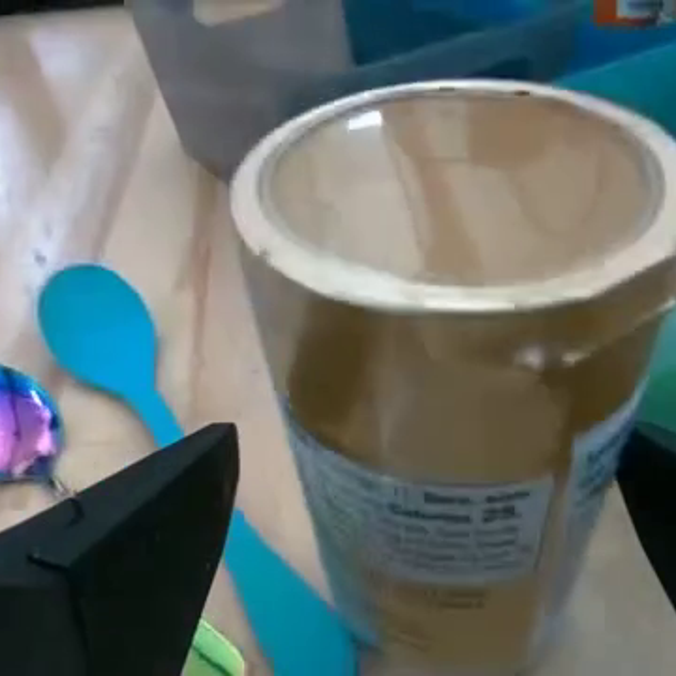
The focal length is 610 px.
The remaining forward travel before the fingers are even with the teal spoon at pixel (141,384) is 0.085 m.
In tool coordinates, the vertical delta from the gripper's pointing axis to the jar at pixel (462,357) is 0.032 m up.
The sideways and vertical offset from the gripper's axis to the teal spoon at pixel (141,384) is 0.085 m left and 0.028 m down.
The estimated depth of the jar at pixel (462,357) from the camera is 0.062 m.
